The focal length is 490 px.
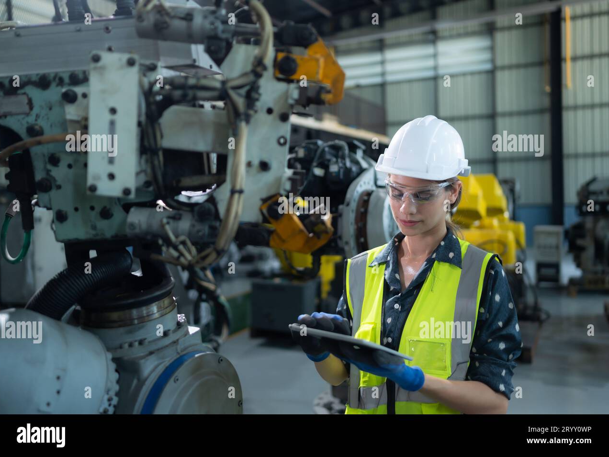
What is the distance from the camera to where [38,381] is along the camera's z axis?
1.33 m

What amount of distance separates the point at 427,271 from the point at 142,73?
1007 millimetres

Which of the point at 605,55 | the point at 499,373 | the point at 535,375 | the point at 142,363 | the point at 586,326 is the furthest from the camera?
the point at 605,55

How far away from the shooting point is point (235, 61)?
1.48 meters

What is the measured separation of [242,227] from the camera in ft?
5.38

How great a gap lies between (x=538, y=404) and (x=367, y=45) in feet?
44.0

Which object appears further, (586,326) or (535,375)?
(586,326)

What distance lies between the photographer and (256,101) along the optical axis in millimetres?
1454

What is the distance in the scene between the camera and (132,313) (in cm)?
164

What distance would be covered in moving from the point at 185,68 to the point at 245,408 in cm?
303

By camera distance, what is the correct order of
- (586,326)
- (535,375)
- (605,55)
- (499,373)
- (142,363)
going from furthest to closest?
(605,55) → (586,326) → (535,375) → (142,363) → (499,373)

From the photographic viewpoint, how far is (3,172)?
514cm

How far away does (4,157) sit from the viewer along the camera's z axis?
1.55 m

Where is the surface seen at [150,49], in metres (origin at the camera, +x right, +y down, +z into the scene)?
(-0.48, -0.56, 1.55)

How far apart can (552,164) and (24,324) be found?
13994 millimetres

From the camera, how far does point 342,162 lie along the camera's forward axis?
3147 mm

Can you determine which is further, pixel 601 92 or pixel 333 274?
pixel 601 92

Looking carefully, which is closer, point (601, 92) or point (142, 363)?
point (142, 363)

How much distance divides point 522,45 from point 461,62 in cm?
166

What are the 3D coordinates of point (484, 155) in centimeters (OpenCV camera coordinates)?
(536, -216, 1468)

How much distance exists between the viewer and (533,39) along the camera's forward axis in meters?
13.7

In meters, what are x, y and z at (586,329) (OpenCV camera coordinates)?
(3.42, 1.23, 5.99)

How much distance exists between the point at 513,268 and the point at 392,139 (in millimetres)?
5178
